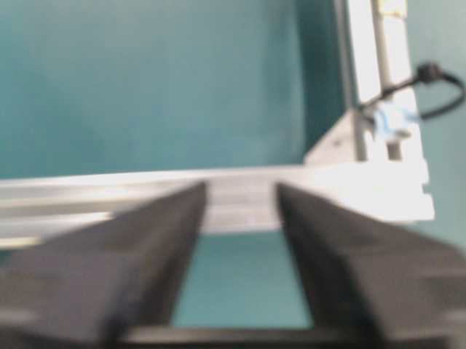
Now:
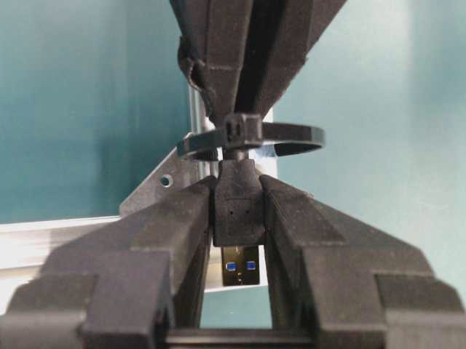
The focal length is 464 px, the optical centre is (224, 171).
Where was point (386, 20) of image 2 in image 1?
out of view
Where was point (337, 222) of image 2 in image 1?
on the gripper
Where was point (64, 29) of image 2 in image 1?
[252, 46]
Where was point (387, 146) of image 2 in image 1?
out of view
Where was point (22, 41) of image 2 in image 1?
[224, 54]
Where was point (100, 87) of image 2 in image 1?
[277, 85]
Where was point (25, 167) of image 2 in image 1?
[228, 140]
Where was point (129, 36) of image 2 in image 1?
[297, 50]
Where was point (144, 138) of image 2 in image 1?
[310, 121]
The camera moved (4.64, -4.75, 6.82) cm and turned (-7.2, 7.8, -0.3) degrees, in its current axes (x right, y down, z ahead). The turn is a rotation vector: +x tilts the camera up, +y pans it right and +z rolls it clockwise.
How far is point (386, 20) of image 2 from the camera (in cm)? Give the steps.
In image 1: out of view, so can't triangulate
Estimated depth ≈ 22.0 cm
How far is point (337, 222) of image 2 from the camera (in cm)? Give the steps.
In image 1: it moves with the camera, so can't triangulate
Estimated depth ≈ 9.6 cm
